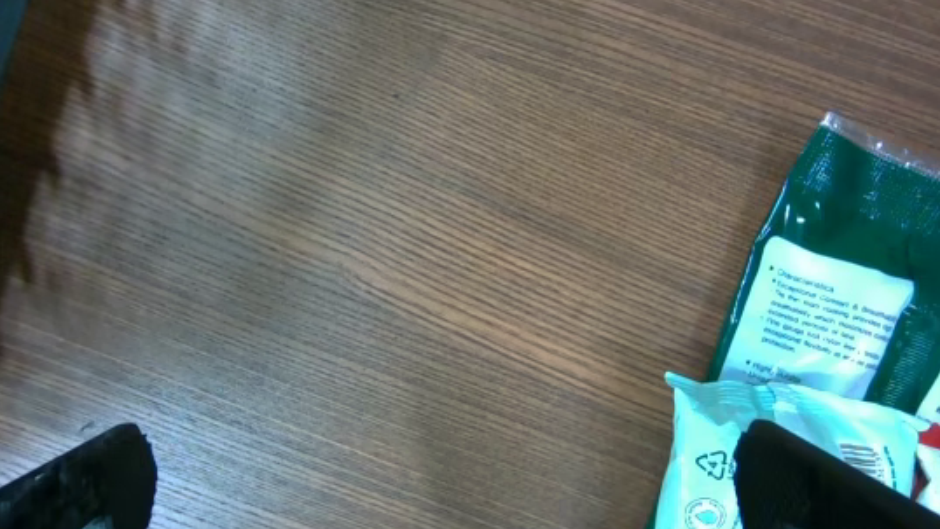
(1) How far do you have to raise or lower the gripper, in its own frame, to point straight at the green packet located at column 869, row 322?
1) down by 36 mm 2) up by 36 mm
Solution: 1) down by 36 mm
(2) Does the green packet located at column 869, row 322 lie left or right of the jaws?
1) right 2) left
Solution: 1) right
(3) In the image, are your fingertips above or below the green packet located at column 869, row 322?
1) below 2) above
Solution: 1) below
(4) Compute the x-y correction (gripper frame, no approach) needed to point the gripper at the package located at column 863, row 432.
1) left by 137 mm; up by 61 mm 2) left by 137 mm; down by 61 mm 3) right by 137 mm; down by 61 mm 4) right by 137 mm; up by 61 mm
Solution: 3) right by 137 mm; down by 61 mm
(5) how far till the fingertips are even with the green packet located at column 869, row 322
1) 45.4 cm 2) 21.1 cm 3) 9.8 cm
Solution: 3) 9.8 cm
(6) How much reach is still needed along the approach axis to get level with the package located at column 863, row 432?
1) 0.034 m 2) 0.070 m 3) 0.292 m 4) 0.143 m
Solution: 2) 0.070 m
